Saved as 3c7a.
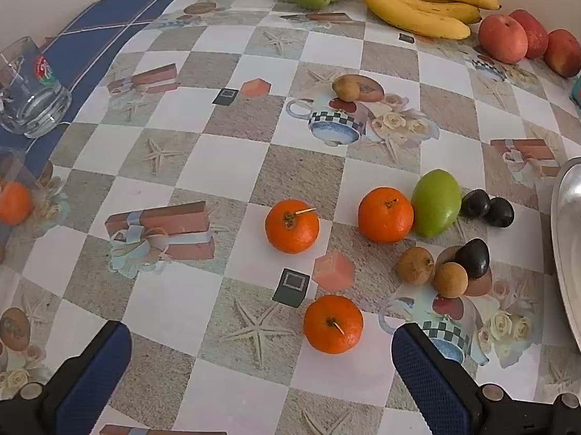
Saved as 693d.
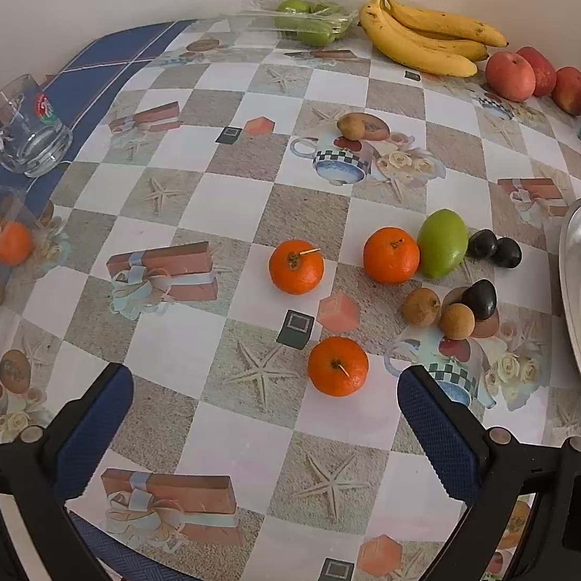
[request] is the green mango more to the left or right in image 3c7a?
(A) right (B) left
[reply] (A) right
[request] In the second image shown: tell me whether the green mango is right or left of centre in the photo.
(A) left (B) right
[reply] (B) right
